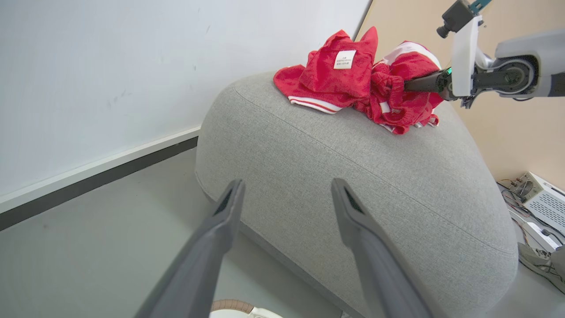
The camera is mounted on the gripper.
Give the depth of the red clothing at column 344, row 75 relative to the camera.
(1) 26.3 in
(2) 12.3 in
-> 2
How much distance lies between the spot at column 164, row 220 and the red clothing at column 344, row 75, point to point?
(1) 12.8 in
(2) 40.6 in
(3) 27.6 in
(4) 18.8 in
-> 4
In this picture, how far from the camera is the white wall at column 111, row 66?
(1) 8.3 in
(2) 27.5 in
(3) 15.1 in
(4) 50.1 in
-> 3
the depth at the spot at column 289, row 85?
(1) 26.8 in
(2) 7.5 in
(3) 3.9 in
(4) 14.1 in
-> 4
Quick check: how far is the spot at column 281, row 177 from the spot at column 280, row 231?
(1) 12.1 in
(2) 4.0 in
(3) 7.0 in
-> 2
